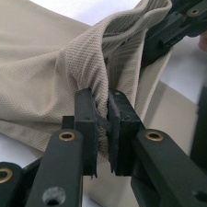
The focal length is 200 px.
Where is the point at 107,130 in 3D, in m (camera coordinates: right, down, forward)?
(0.001, 0.012, 0.094)

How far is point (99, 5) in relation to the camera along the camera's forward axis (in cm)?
28.5

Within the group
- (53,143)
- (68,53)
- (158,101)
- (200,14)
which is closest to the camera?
(53,143)

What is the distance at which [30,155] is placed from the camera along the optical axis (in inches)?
5.14

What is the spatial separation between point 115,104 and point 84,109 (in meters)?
0.015

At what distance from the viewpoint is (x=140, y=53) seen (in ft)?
0.472

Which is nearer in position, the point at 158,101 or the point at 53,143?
the point at 53,143

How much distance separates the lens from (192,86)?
0.226 meters

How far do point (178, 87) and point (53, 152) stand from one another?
184 mm

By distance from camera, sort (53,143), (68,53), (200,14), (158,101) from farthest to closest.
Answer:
(158,101) → (200,14) → (68,53) → (53,143)

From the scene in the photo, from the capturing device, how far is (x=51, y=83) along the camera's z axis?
0.157m

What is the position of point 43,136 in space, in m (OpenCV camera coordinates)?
(-0.041, 0.023, 0.132)

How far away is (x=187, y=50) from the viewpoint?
0.268 meters

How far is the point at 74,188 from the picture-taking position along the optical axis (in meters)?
0.051

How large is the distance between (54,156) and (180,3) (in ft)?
0.598

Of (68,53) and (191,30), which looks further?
(191,30)

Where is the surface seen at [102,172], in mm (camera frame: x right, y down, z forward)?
(-1, 48, 139)

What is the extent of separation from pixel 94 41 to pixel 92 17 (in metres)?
0.176

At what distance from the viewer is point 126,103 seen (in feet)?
0.310

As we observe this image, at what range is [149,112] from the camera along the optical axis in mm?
185

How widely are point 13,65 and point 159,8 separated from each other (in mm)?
120

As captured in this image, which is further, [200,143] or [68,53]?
[200,143]

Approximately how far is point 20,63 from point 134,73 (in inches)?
3.71
